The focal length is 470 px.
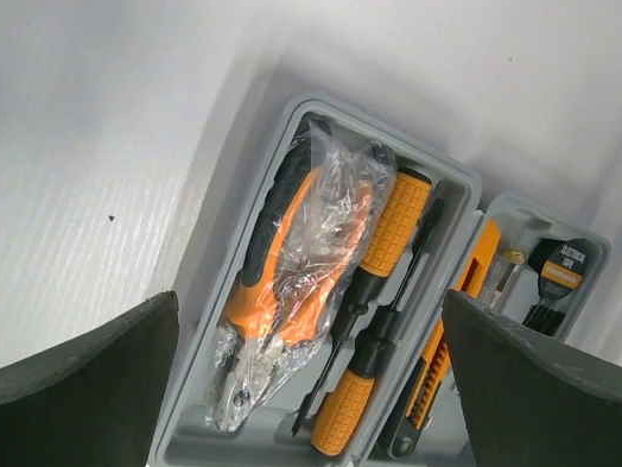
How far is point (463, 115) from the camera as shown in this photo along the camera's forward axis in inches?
9.89

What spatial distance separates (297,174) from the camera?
20.0 centimetres

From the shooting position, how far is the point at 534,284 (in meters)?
0.29

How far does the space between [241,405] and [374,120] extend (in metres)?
0.15

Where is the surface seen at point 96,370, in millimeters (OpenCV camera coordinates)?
(-44, 28, 94)

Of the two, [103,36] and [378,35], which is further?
[378,35]

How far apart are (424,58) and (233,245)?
13.2 cm

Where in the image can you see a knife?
[442, 364]

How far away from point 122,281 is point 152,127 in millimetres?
70

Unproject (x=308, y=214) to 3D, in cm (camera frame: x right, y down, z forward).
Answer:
(-0.2, -0.9, 20.5)

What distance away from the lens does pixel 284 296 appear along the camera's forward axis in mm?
214

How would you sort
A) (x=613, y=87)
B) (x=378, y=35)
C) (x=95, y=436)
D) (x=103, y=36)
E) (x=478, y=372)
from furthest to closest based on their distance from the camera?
(x=613, y=87)
(x=378, y=35)
(x=103, y=36)
(x=478, y=372)
(x=95, y=436)

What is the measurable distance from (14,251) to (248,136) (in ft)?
0.36

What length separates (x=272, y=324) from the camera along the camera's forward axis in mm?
217

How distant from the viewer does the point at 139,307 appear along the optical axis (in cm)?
13.1

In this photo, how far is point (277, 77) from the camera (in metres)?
0.21

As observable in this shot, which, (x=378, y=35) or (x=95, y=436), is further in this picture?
(x=378, y=35)

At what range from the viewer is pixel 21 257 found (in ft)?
0.64
